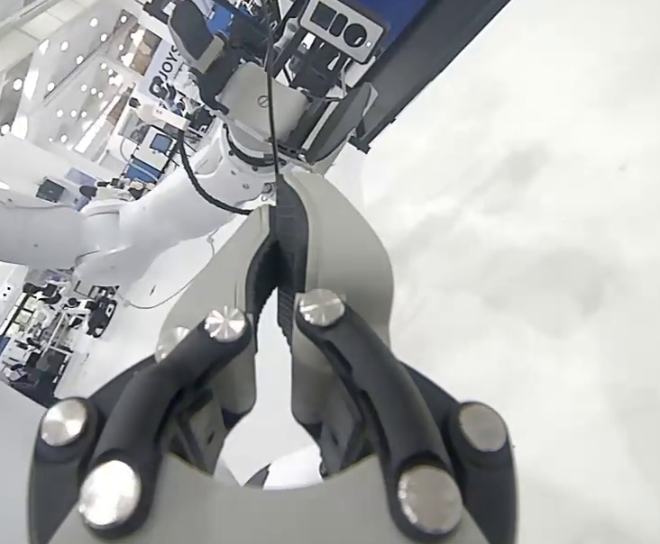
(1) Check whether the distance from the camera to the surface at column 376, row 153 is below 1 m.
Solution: yes
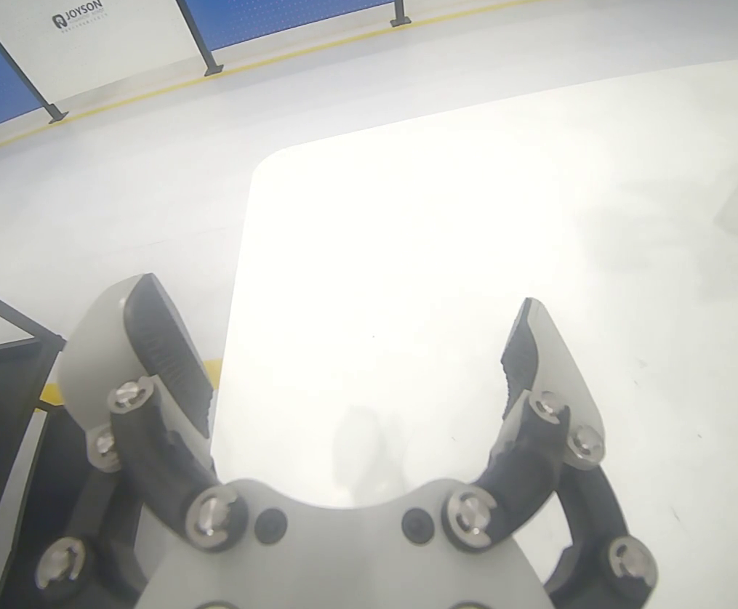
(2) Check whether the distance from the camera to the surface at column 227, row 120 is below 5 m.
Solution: yes
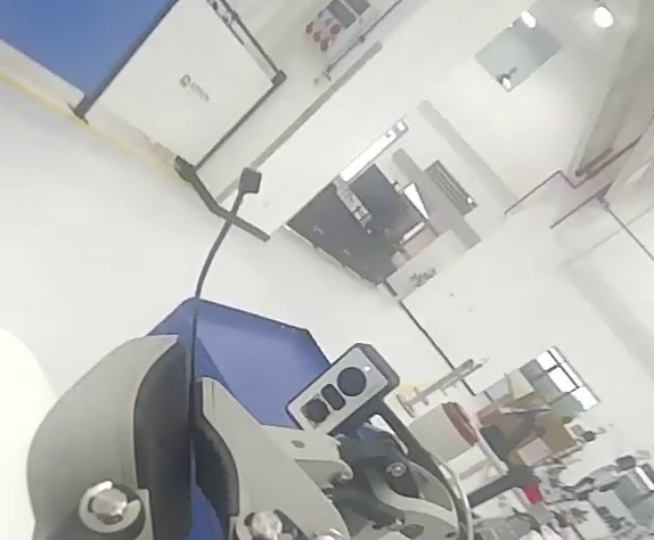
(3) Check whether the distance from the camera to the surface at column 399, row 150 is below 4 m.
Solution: no
